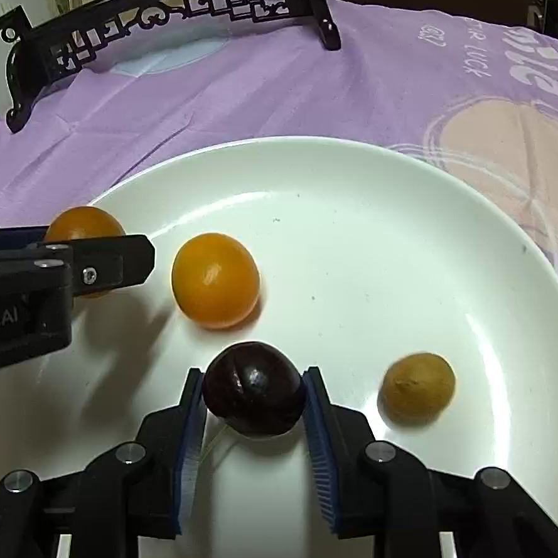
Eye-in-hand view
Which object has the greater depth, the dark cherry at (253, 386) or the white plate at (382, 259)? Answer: the white plate
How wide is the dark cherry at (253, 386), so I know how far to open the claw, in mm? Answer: about 32 millimetres
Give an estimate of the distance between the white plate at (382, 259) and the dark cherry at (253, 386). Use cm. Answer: about 9.2 centimetres
